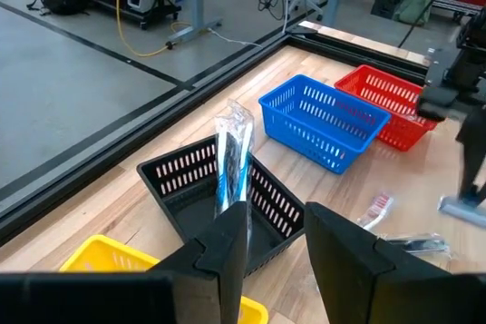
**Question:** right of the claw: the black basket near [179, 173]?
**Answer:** nope

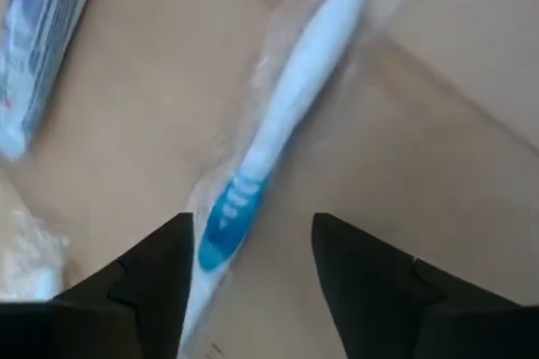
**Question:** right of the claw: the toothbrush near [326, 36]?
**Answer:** yep

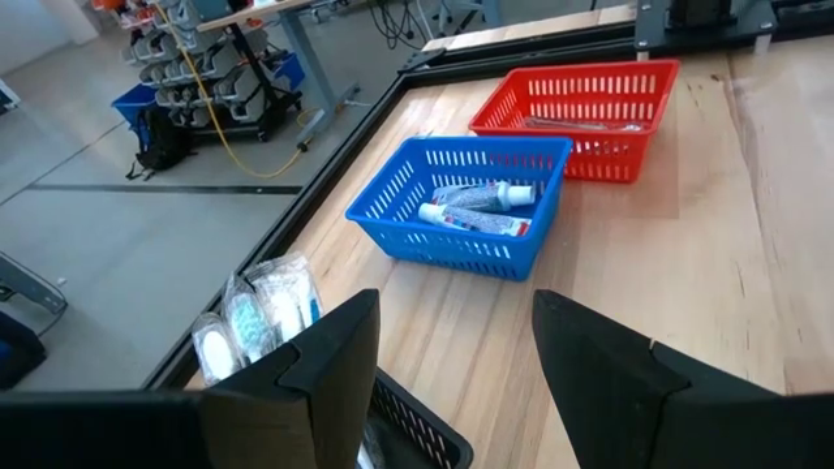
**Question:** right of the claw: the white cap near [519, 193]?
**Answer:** yep

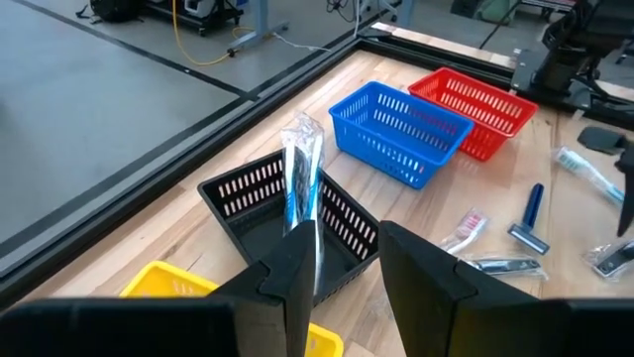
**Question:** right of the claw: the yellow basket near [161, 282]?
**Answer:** nope

